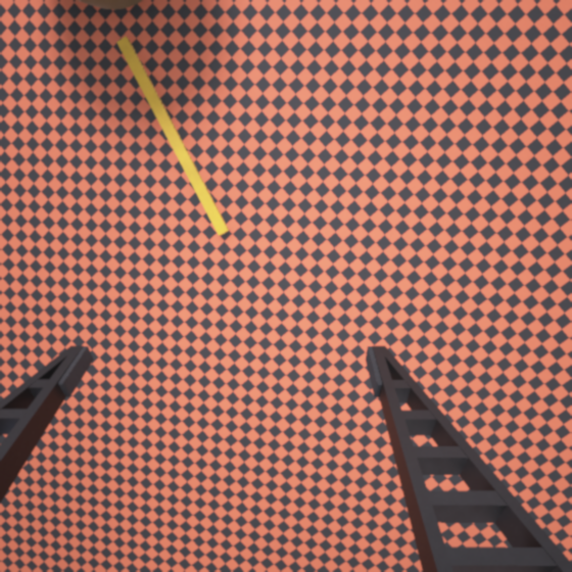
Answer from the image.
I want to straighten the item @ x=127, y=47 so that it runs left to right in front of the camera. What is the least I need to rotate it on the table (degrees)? 63 deg
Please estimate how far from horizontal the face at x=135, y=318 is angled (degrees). 0 deg
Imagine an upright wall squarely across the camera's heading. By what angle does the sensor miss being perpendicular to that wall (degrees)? 9 deg
